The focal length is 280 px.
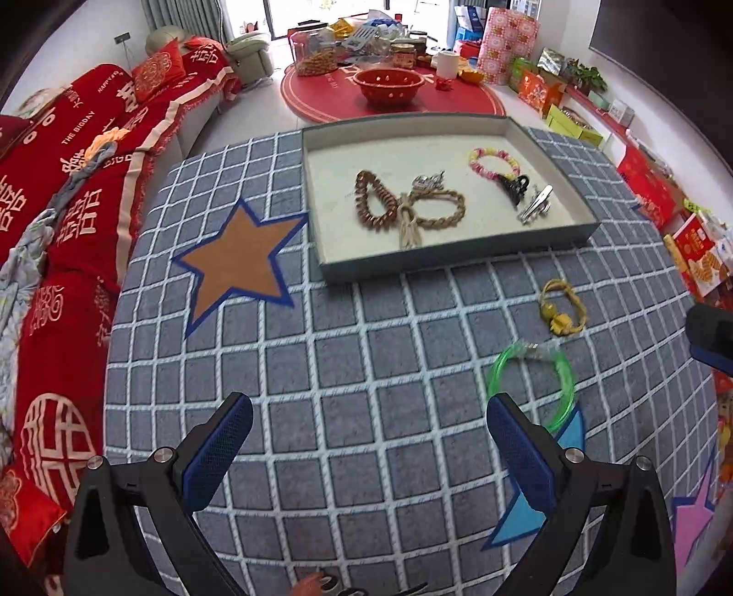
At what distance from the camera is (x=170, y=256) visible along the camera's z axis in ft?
0.818

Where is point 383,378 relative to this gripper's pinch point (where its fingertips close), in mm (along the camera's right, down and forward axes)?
(10, 11, 63)

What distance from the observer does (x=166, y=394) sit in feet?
0.624

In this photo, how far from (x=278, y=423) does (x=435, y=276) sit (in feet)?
0.544

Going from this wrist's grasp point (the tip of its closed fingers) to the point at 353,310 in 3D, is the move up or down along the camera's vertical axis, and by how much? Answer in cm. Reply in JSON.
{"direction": "up", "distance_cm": 3.7}

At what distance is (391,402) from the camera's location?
7.35 inches

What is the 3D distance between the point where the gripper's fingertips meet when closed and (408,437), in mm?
72

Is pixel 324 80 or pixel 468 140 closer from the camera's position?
pixel 468 140

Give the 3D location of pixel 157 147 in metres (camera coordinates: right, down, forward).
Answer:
(-0.809, -0.634, 0.708)

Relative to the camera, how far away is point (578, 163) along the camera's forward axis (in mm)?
308

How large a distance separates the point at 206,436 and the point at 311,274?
0.564ft

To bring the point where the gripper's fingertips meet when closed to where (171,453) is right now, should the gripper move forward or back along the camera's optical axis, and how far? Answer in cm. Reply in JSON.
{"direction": "back", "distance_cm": 6.8}

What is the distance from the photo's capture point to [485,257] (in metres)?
0.232

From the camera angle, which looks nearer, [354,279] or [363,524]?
[363,524]

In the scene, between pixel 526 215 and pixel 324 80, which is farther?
pixel 324 80

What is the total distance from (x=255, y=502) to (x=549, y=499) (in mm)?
187

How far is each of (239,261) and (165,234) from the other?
0.448 ft

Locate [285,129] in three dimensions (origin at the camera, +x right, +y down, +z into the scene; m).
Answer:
(-0.473, -1.026, 1.289)

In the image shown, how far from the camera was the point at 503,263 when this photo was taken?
230mm

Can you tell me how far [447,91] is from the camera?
630mm

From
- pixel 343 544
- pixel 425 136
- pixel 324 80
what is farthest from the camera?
pixel 324 80

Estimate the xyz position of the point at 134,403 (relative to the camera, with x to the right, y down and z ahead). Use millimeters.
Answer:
(-220, 83, 185)

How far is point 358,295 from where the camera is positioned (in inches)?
8.67

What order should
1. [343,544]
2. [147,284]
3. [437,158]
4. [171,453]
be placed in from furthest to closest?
[437,158] → [147,284] → [343,544] → [171,453]

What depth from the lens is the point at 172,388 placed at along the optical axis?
0.631 ft

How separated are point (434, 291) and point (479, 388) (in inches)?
3.27

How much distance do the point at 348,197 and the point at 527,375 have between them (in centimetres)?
22.7
